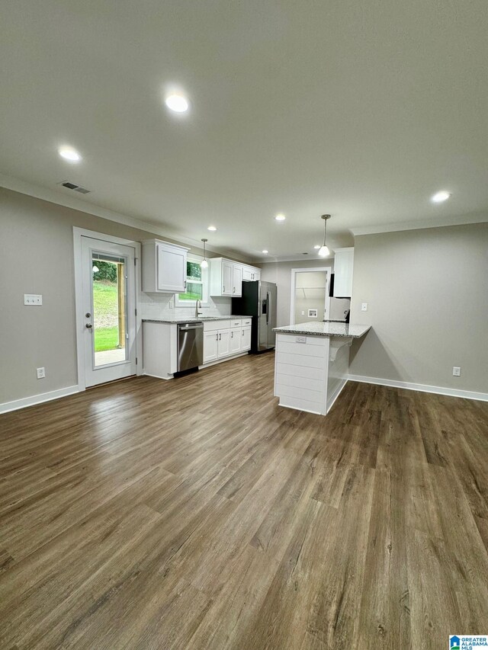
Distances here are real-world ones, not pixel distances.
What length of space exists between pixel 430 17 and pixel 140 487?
293cm

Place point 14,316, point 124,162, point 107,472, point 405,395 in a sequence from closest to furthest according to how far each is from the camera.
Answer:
point 107,472
point 124,162
point 14,316
point 405,395

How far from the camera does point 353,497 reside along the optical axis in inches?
66.4

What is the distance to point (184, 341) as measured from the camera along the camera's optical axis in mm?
4324

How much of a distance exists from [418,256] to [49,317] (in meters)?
5.12

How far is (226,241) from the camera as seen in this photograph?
5.41 meters

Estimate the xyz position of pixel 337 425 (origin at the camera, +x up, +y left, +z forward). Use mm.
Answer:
(-1051, -976, 2688)

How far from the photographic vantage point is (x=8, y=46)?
1312 millimetres

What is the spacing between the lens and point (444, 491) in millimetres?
1759

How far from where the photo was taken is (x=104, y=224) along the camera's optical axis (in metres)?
3.69

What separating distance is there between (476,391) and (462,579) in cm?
332

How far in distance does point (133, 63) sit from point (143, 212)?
2.49 meters

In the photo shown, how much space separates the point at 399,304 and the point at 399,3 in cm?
353

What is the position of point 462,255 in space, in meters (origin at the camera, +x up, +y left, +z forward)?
(0.97, -3.05, 3.59)

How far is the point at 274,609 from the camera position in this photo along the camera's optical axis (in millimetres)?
1041

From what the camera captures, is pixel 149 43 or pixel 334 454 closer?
pixel 149 43

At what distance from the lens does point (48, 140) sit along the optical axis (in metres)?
2.09

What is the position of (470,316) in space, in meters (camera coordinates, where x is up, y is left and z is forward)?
(0.12, -3.16, 3.59)

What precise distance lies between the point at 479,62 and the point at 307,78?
862 mm

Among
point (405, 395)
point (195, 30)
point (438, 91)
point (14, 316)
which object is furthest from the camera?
point (405, 395)

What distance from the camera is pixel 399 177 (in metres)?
2.53

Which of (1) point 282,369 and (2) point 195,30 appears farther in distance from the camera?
(1) point 282,369

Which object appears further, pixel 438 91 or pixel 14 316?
pixel 14 316
